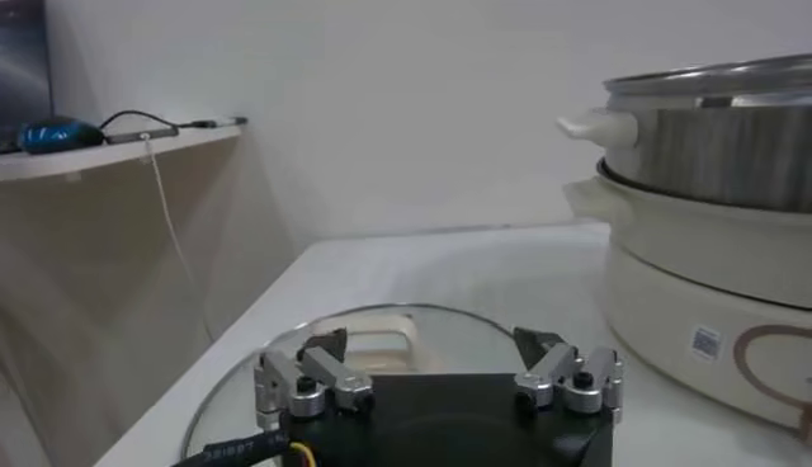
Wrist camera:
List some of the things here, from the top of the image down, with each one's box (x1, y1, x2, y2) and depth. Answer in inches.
- metal steamer pot: [558, 55, 812, 213], 9.0 in
- white electric cooker: [558, 55, 812, 444], 10.0 in
- glass pot lid: [604, 55, 812, 96], 8.2 in
- blue computer mouse: [18, 115, 104, 155], 17.7 in
- white wall shelf: [0, 126, 241, 181], 15.4 in
- glass pot lid: [181, 303, 524, 458], 12.6 in

